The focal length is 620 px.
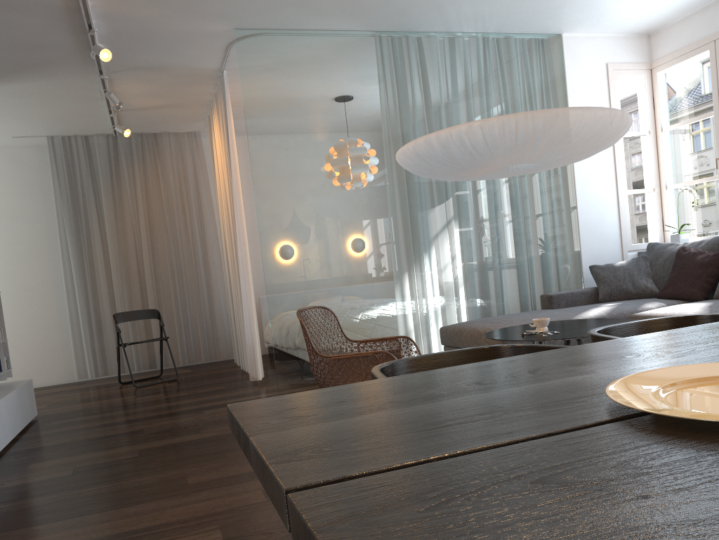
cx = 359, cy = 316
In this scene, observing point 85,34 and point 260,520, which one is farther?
point 85,34

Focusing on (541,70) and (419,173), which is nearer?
(419,173)

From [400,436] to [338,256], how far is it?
4.14 m

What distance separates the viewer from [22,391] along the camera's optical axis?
4.80 meters

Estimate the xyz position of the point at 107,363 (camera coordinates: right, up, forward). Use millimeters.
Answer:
(-2891, -539, 7111)

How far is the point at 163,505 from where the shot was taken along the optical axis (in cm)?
267

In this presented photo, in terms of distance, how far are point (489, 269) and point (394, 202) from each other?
1.02 m

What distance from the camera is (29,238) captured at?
7.14m

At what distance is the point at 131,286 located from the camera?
716 centimetres

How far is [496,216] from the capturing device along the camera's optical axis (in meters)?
5.31

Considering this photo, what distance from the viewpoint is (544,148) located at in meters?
3.51

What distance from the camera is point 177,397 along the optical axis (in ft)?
17.8

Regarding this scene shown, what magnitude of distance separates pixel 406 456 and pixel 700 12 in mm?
5962

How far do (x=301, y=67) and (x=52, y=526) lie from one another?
11.9 feet

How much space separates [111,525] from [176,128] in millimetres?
5648

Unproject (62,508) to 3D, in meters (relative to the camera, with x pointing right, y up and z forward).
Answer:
(-1.32, -0.86, 2.77)

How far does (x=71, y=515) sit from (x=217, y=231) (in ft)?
17.0

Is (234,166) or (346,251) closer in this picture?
(346,251)

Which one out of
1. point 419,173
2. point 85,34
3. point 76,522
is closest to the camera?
point 76,522

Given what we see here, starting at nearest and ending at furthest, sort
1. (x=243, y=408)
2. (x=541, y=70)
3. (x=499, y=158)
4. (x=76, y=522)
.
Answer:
(x=243, y=408), (x=76, y=522), (x=499, y=158), (x=541, y=70)

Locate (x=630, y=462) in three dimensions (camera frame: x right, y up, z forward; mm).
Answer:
(264, -142, 605)

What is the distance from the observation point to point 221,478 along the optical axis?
2955 millimetres

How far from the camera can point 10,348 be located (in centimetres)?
712
